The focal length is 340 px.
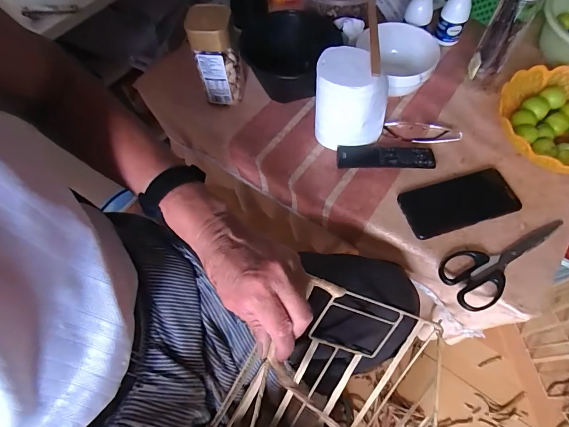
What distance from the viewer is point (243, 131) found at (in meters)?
0.57

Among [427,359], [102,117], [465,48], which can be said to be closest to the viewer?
[102,117]

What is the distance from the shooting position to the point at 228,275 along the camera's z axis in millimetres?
322

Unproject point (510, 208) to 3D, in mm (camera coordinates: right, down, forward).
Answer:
(322, -7, 482)

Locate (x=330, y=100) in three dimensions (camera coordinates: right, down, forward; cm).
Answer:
(6.5, -15.6, 47.7)

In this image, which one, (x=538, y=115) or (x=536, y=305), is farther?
(x=538, y=115)

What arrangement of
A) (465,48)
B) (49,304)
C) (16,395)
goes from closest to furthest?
(16,395) < (49,304) < (465,48)

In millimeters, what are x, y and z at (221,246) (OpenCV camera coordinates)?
(-61, 32, 339)

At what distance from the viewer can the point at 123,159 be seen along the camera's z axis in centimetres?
36.6

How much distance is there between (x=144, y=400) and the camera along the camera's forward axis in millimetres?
355

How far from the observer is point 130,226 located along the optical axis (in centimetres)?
43.2

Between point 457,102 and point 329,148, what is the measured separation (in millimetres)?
244

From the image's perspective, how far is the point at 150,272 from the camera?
41.7cm

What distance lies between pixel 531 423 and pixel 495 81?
71.1 centimetres

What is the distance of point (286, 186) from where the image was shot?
556 mm

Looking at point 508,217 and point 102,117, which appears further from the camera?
point 508,217

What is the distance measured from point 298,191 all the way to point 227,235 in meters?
0.22

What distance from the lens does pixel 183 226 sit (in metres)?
0.36

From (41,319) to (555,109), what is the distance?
0.72 meters

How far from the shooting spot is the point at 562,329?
30.37 inches

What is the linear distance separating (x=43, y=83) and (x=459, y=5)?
0.64m

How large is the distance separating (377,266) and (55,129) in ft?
1.30
